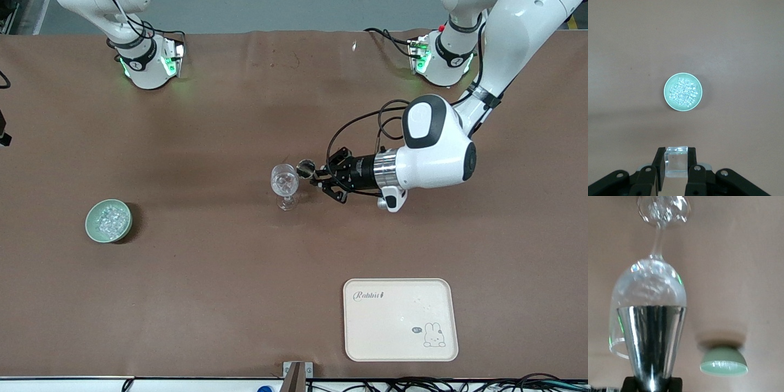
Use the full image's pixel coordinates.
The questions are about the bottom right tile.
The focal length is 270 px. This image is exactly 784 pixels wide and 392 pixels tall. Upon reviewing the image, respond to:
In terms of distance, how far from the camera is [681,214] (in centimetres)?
35.4

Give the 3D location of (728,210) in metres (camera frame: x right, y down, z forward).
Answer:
(0.053, -0.106, 0.347)

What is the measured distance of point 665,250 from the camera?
1.380ft

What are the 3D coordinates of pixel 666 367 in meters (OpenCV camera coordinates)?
(-0.010, 0.039, 0.140)

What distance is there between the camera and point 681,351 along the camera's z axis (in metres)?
0.818

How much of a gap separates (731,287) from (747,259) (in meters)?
0.085

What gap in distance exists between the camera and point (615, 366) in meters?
1.022

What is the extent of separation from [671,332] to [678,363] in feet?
2.715

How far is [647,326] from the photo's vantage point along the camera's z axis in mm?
135

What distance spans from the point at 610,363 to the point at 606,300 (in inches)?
19.61

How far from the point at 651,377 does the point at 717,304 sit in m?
0.425

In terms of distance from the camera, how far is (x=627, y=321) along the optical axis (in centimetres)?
13.8

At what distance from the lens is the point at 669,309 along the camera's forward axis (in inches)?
5.35

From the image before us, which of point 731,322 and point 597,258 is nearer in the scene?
point 597,258

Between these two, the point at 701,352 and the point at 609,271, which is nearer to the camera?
the point at 609,271

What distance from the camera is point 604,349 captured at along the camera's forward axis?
0.849m

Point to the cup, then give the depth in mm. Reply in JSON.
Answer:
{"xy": [651, 337], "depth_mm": 135}

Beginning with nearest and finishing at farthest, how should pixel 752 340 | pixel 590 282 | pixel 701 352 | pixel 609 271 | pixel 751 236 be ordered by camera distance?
pixel 751 236 → pixel 609 271 → pixel 590 282 → pixel 752 340 → pixel 701 352

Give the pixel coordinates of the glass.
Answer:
[647,282]
